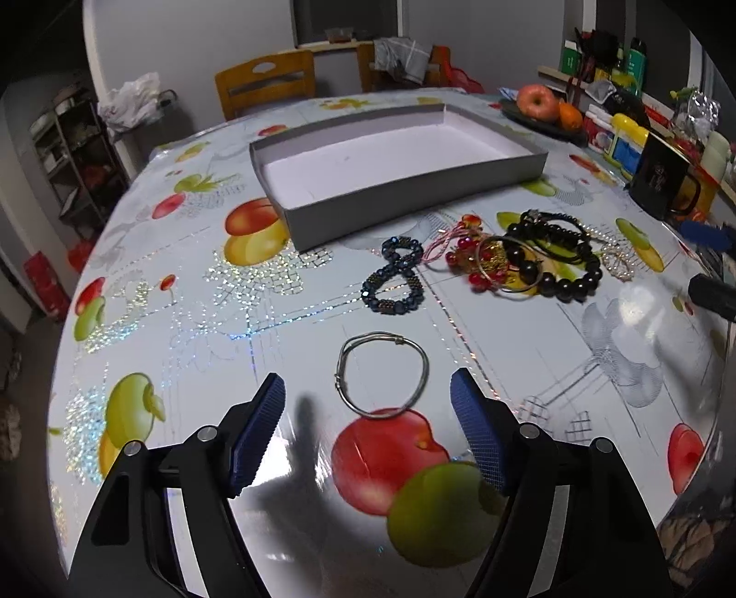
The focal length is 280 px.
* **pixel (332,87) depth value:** 1.038m
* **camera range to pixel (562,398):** 0.124m
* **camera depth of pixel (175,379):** 0.142m
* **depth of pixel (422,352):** 0.147m
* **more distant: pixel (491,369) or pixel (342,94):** Pixel (342,94)
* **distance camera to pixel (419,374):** 0.141m
